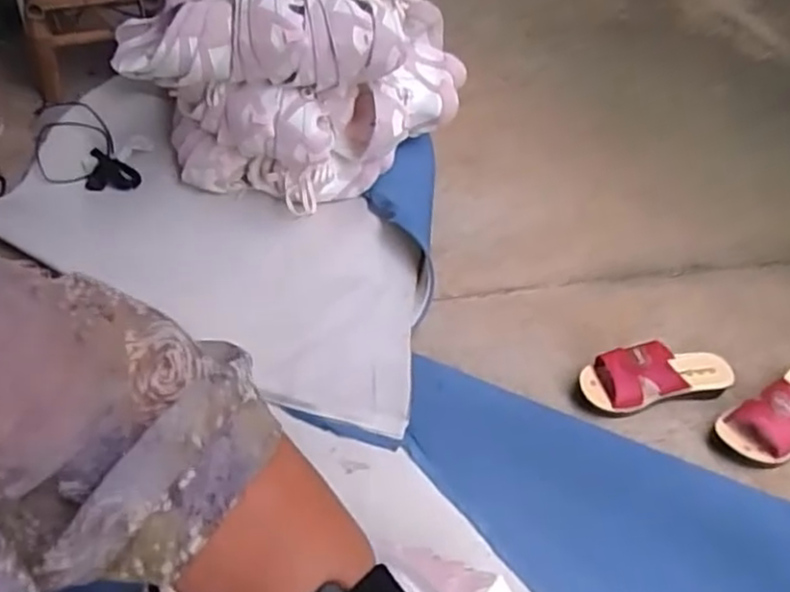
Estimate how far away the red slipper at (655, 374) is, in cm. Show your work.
Opposite edges: (577, 393), (725, 359)
Real size parallel to the image plane: about 21.8 cm
Size in pixels = sqrt((725 - 577)^2 + (393 - 359)^2) = 152 px
Focal length: about 700 px
Depth = focal length * real size / size in pixels = 700 * 21.8 / 152 = 100.4 cm
